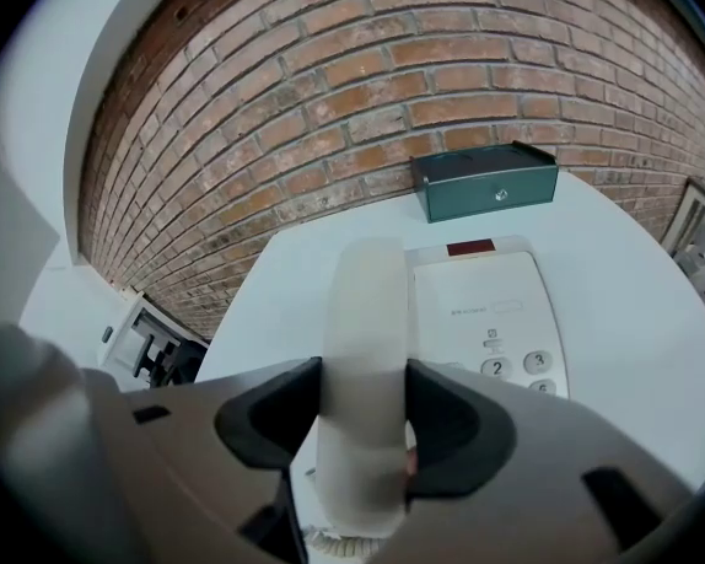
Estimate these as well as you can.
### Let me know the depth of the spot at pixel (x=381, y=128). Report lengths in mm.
288

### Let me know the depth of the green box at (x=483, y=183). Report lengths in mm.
221

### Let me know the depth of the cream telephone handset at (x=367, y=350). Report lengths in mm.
85

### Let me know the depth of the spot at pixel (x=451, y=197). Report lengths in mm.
247

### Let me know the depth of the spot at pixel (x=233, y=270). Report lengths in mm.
656

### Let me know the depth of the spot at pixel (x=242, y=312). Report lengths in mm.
313

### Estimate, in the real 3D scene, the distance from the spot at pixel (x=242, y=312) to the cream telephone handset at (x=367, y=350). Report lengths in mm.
309

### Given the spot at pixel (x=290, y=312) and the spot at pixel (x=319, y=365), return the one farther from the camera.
spot at pixel (x=290, y=312)

